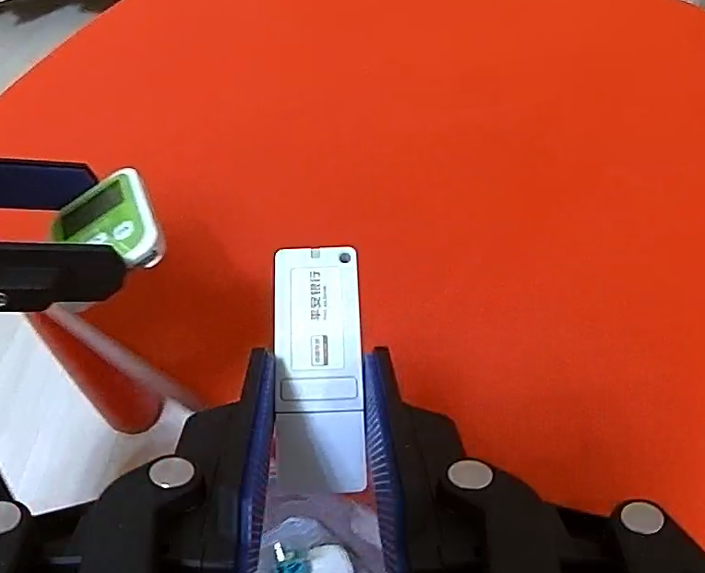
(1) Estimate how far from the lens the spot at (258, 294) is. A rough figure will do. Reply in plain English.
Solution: Somewhere near 0.28 m.
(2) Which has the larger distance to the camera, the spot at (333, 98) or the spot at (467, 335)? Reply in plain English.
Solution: I think the spot at (333, 98).
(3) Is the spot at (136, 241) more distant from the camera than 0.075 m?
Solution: Yes.
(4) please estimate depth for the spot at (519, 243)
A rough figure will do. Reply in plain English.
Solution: Depth: 0.29 m.
